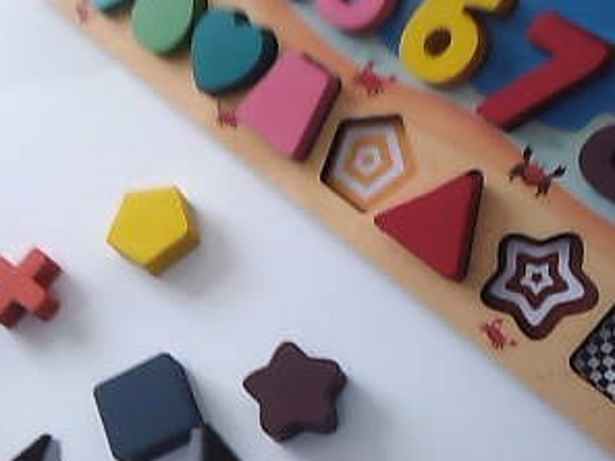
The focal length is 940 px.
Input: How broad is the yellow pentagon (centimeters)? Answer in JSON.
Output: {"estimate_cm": 3.3}
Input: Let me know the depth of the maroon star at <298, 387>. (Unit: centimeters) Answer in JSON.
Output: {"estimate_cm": 31.7}
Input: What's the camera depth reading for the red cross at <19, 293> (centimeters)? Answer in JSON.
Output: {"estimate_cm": 38.3}
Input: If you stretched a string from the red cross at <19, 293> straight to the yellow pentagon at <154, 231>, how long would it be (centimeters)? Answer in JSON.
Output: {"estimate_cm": 6.2}
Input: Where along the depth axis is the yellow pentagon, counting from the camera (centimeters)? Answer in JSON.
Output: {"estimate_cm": 36.9}
